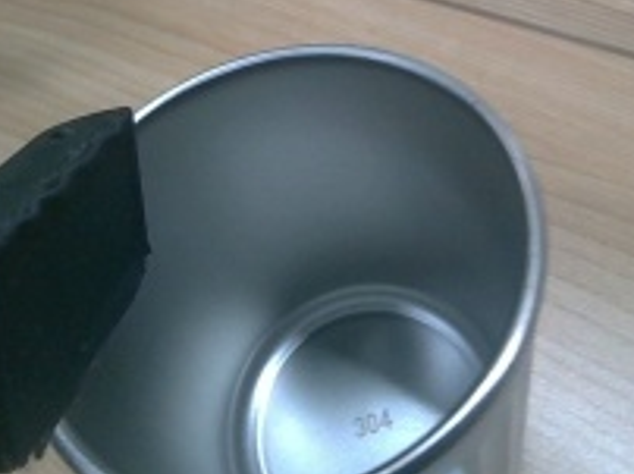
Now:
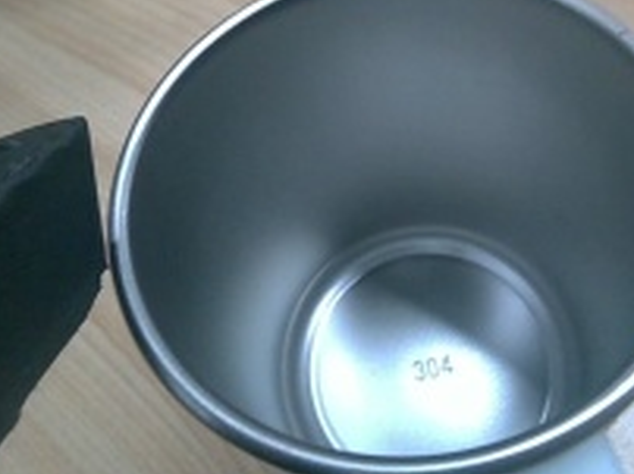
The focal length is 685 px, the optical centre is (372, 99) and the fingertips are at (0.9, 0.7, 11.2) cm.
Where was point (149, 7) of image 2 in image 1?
[103, 93]
